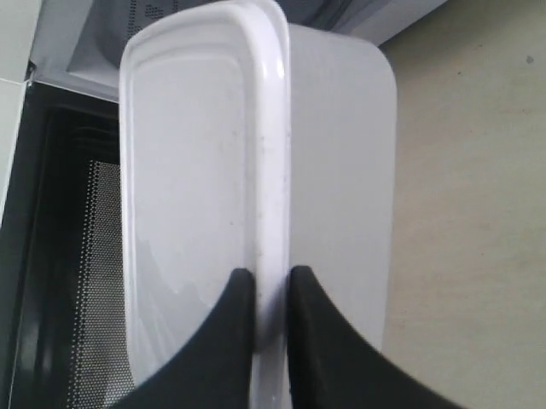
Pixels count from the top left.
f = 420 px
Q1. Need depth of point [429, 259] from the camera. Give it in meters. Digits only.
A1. 0.302

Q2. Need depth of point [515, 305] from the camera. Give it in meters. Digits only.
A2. 0.249

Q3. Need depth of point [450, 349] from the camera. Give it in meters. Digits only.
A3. 0.278

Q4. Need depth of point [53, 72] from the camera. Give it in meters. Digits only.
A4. 0.396

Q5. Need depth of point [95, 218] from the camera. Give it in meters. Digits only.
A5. 0.405

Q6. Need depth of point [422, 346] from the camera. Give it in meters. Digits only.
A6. 0.296

